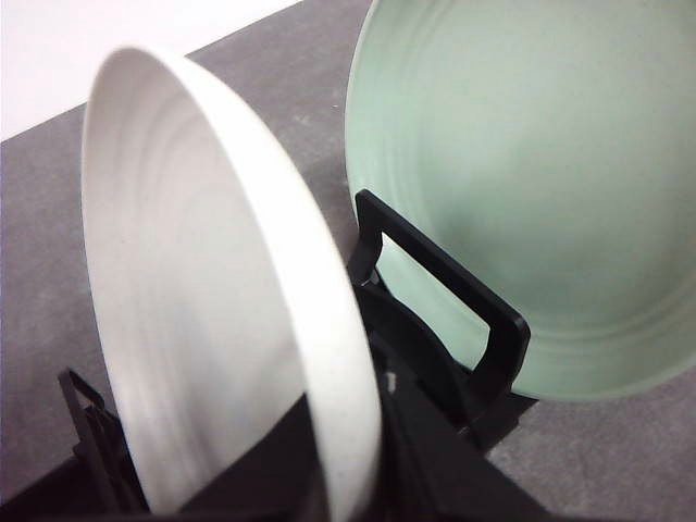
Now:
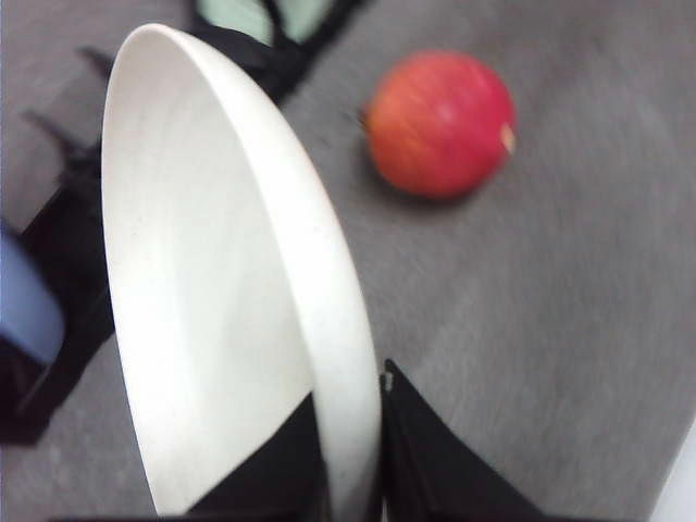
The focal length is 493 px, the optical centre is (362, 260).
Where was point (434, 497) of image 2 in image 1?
on the gripper
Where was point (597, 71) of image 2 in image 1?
out of view
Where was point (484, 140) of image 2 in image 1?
out of view
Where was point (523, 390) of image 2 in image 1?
out of view
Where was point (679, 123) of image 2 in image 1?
out of view
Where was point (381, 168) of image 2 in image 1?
out of view
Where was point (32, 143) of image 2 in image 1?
[82, 323]
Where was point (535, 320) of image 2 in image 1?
out of view
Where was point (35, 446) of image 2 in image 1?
out of view
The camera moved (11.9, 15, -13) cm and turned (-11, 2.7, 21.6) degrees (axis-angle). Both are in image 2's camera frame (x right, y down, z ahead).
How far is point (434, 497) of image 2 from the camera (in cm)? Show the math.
Same point in image 1: it moves with the camera, so can't triangulate
Depth by eye ≈ 7.2 cm
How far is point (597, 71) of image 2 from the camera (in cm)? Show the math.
Same point in image 1: out of view, so can't triangulate
Depth by eye ≈ 30.7 cm
